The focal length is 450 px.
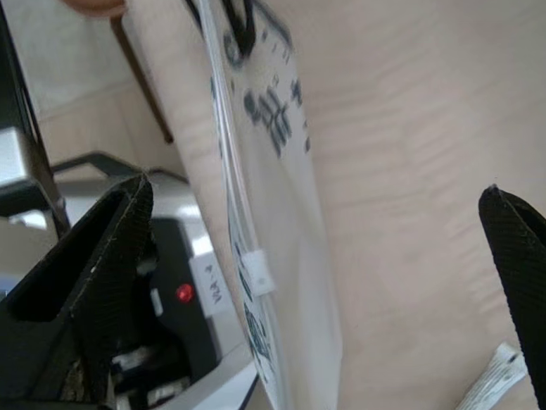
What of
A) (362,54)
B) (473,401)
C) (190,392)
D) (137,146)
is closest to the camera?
(473,401)

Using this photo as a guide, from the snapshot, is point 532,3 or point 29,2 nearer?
point 532,3

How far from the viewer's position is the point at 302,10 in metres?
0.29

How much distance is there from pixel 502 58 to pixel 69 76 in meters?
1.11

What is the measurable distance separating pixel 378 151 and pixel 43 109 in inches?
43.19

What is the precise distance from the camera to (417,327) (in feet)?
0.84

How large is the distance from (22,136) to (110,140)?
0.68 metres

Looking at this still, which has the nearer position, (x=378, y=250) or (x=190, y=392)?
(x=378, y=250)

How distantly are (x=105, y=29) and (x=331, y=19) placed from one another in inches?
41.04

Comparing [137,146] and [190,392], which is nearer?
[190,392]

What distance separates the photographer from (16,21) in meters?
1.19

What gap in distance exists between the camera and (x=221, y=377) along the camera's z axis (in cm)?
74.4

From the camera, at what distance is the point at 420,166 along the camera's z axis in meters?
0.27

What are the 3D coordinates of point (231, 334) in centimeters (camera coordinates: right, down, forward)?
(-7.0, 21.7, 75.9)

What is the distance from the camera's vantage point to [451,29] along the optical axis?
288 millimetres

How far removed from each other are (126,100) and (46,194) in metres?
0.73

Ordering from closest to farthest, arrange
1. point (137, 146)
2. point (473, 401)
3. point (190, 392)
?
point (473, 401) < point (190, 392) < point (137, 146)

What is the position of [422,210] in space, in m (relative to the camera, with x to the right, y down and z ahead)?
(0.089, 0.003, 0.268)

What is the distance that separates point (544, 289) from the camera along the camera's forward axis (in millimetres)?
90

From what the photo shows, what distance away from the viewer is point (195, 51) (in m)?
0.29

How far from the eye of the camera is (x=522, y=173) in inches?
10.65

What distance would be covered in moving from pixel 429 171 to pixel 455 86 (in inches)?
2.29

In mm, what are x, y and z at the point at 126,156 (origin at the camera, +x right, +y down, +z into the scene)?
(-355, -117, 1097)
